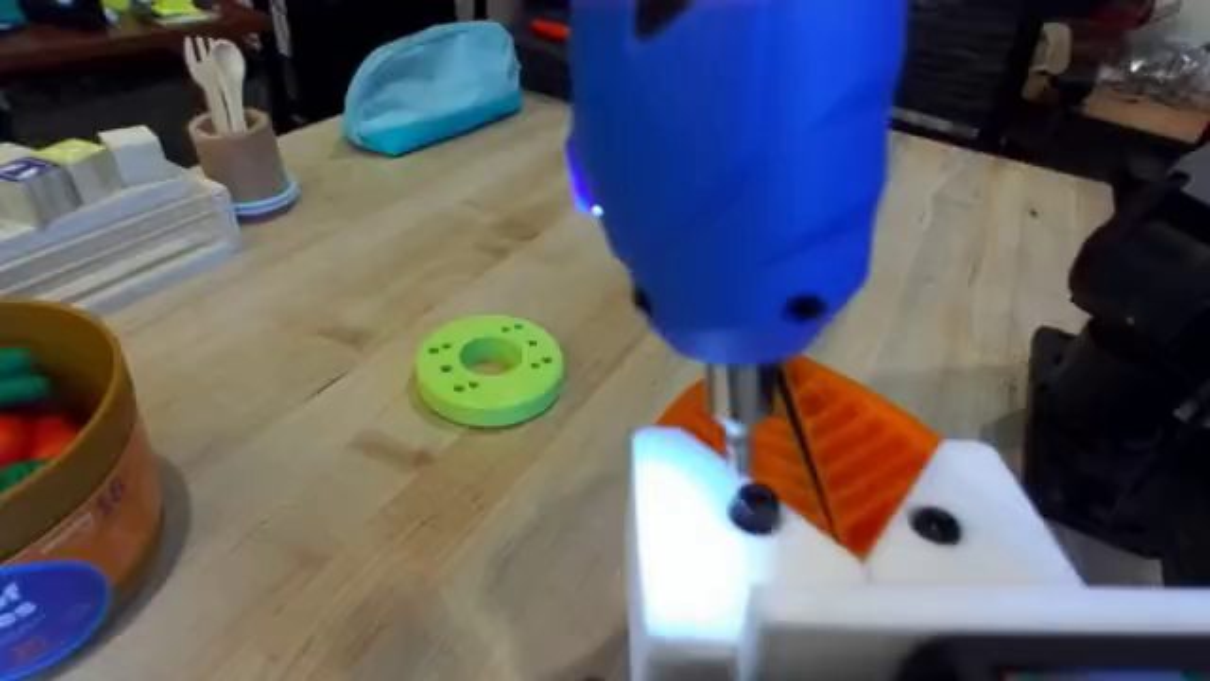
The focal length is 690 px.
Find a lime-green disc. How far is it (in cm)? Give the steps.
Pixel: (488, 366)
Edge pixels: (416, 371), (562, 371)
Size in pixels = 562 - 416 = 146 px
Real size ≈ 8.5 cm
Distance from the camera = focal length × real size / size in pixels = 690 × 8.5 / 146 = 40.2 cm
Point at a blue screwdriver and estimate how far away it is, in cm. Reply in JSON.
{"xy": [738, 173], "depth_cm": 8.8}
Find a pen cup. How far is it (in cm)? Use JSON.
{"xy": [242, 159], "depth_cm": 52.9}
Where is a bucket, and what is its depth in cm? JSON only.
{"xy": [76, 475], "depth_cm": 23.8}
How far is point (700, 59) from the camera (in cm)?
8.5
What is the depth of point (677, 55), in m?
0.086
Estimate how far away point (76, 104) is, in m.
2.476
